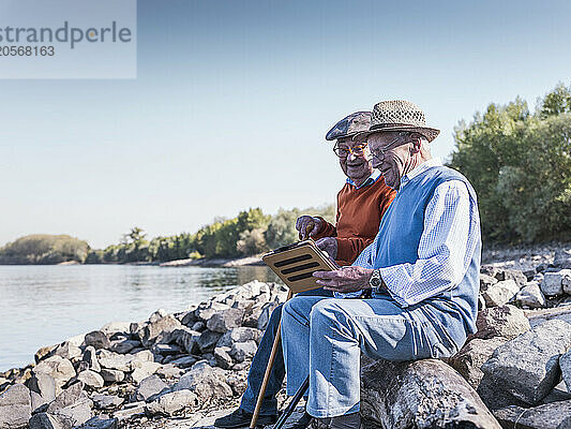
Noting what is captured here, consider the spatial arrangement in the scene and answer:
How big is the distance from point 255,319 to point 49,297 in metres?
15.9

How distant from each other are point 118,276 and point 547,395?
3723 cm

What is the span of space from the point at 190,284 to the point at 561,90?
66.7 feet

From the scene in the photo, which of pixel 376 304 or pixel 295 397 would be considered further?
pixel 295 397

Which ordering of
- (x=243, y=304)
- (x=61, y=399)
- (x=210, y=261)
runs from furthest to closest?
1. (x=210, y=261)
2. (x=243, y=304)
3. (x=61, y=399)

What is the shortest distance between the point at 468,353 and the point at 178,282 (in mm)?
24071

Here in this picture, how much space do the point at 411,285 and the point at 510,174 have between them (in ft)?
88.7

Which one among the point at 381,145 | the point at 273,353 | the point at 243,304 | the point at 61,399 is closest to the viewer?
the point at 381,145

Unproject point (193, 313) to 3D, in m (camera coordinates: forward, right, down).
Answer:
(8.50, -1.38, 1.49)

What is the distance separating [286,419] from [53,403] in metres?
2.86

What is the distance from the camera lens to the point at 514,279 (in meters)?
8.87

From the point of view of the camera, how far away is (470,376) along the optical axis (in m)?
2.91

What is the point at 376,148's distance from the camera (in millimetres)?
2812

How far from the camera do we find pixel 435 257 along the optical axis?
2.38 m

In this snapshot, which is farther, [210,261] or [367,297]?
[210,261]

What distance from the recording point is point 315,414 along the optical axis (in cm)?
230

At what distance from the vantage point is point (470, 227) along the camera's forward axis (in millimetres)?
2457

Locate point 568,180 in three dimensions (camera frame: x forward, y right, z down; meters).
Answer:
(25.06, 12.72, -1.52)

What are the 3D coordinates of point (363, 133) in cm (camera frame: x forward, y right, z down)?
(313, 44, -45)

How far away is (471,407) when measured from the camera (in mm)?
2100

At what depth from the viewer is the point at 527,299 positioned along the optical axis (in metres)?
6.46

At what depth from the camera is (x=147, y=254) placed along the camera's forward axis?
75196 millimetres
